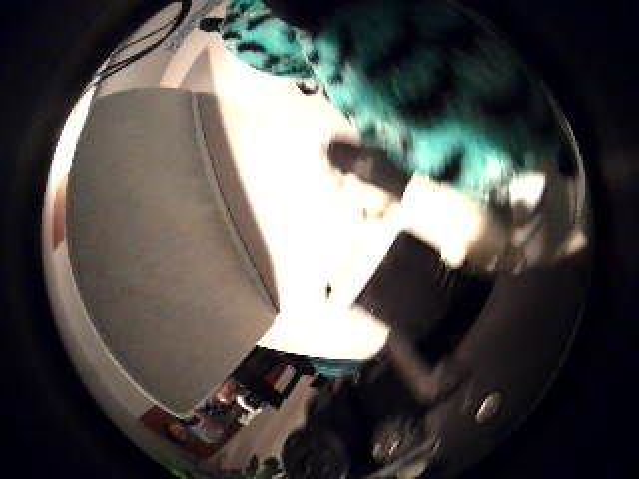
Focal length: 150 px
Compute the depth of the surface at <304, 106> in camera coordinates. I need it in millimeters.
78 millimeters or so.
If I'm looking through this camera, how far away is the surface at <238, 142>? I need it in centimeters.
Approximately 11.0 centimeters.
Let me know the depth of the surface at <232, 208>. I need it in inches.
Roughly 5.5 inches from the viewpoint.
